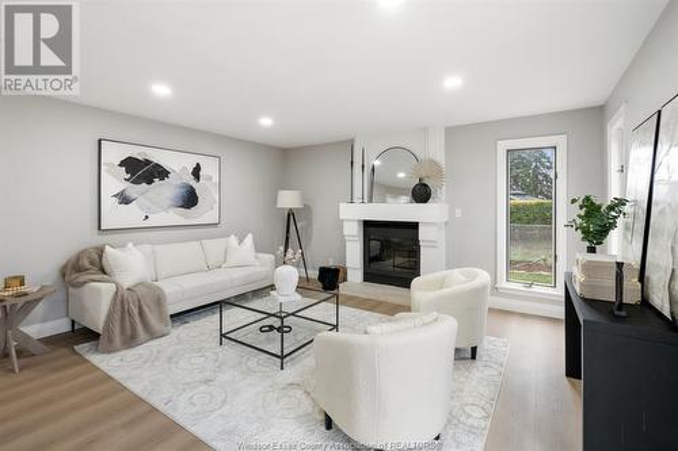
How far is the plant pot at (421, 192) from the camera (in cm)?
453.1
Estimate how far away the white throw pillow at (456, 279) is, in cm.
301.4
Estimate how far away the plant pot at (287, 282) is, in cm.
302.5
